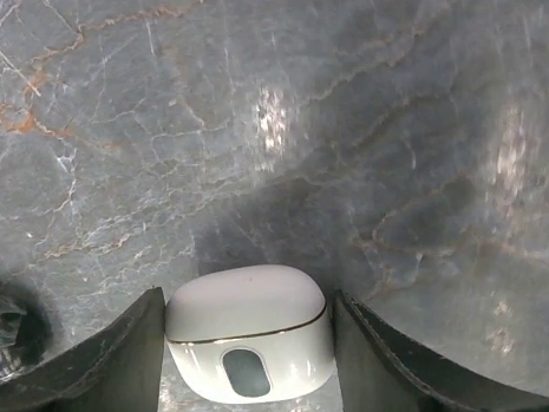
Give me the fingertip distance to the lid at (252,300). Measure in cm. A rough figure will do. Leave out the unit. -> 2
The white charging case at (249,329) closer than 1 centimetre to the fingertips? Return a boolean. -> False
